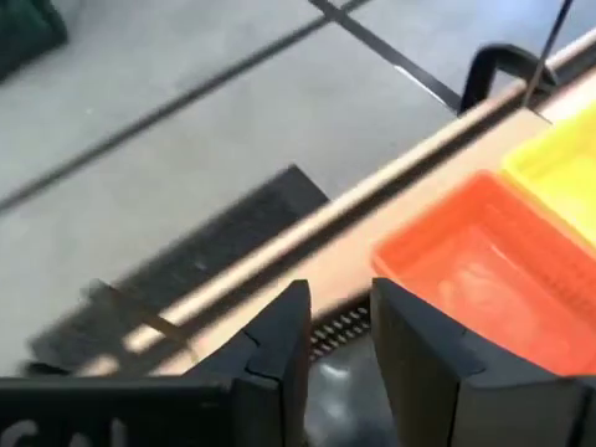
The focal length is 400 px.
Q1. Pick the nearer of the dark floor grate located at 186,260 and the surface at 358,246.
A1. The surface at 358,246 is in front.

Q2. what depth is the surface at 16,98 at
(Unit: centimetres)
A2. I'd estimate 207.6 cm.

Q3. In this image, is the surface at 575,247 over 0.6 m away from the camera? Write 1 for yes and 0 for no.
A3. 0

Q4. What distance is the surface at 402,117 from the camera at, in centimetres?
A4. Estimated at 161.8 cm.

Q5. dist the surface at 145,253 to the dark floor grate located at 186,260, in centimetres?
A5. 78.9 cm or so.

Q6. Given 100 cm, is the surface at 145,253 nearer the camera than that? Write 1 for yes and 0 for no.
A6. 0

